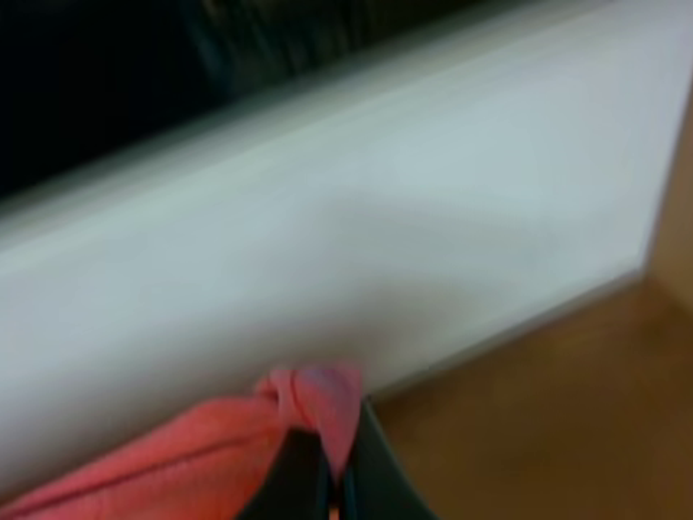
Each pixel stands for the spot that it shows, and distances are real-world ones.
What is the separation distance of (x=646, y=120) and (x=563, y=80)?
0.128 m

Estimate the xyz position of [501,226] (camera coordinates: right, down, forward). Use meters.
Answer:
(0.159, -0.035, 0.486)

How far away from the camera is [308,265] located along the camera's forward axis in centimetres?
42.8

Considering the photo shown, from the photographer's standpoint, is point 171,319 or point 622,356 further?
point 622,356

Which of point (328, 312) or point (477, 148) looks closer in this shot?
point (477, 148)

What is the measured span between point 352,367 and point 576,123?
1.134 feet

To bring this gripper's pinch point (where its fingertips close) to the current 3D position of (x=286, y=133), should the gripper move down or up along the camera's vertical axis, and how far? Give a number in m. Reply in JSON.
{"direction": "up", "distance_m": 0.126}

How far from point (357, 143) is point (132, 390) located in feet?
1.057

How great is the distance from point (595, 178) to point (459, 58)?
0.231 meters

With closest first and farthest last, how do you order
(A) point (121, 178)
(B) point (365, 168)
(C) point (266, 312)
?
1. (A) point (121, 178)
2. (B) point (365, 168)
3. (C) point (266, 312)

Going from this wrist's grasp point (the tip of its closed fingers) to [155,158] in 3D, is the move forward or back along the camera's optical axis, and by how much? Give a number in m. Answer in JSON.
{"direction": "forward", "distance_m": 0.233}

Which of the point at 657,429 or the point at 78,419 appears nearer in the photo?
the point at 78,419

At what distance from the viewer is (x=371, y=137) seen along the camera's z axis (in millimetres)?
364

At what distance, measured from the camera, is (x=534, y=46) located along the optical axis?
14.32 inches

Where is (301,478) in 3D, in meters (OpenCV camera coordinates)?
(-0.006, 0.029, 0.061)

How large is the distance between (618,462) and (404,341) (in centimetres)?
24.8

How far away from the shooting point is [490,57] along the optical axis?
13.99 inches

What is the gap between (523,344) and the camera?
0.601 meters

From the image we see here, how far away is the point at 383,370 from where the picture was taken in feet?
1.909

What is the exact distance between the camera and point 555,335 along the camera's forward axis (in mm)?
600

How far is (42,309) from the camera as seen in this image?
14.15 inches

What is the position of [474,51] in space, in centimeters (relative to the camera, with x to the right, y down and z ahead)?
(9.5, -15.6, 35.1)

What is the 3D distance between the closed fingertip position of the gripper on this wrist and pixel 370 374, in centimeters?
49.4

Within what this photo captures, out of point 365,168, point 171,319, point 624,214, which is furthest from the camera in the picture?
point 624,214

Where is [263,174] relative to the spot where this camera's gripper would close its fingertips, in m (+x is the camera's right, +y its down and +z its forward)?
(-0.060, -0.099, 0.257)

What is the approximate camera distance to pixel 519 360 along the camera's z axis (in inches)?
23.10

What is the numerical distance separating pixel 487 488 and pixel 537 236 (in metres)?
0.274
